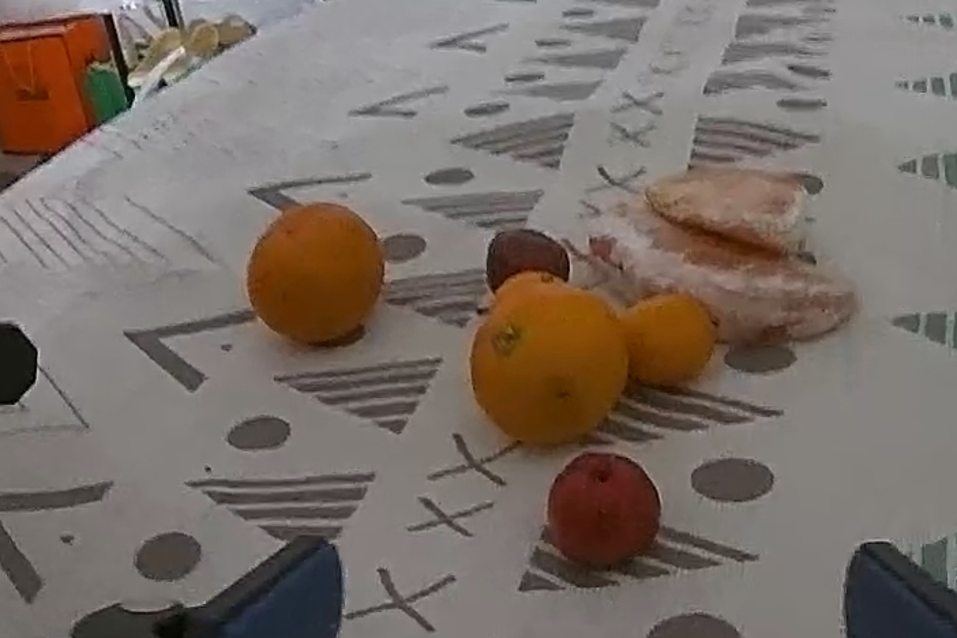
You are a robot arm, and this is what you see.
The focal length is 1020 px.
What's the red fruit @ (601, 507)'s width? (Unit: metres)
0.023
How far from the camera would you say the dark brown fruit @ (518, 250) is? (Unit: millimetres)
294
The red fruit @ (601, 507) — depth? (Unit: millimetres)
207
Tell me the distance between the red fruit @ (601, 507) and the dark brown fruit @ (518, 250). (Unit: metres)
0.107
